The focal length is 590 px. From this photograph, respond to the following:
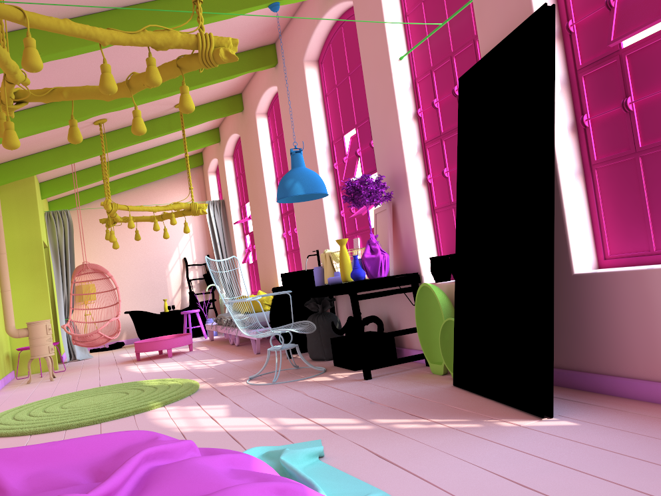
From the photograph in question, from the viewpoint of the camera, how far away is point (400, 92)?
5.27 meters

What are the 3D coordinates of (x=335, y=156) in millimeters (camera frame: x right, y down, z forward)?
(56, -1101, 7134)

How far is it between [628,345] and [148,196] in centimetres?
1174

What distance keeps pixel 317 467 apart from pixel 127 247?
11.2 metres

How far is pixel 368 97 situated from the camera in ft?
18.8

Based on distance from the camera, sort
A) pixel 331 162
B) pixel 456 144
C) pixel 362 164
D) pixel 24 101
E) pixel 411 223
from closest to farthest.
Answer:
1. pixel 24 101
2. pixel 456 144
3. pixel 411 223
4. pixel 362 164
5. pixel 331 162

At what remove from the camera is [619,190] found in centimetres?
343

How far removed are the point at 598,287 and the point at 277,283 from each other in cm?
637

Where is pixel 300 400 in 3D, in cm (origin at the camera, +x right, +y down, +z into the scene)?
(-22, 114, 440)

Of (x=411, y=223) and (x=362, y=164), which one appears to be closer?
(x=411, y=223)

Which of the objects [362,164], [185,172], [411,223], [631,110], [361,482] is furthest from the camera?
[185,172]

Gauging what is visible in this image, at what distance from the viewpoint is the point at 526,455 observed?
101 inches

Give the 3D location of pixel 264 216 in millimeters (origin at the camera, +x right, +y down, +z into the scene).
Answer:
(-1061, -504, 9506)

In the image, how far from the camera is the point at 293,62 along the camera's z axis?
24.6 ft

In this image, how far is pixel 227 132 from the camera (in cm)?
1119

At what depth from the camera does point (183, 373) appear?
682 centimetres

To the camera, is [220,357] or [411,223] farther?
[220,357]

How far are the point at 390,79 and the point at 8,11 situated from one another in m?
3.17

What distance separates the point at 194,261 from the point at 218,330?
403cm

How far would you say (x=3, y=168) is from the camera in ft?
28.0

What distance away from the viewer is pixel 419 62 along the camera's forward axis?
523 centimetres

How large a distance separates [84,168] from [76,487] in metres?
10.0

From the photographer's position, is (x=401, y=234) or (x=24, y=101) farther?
(x=401, y=234)
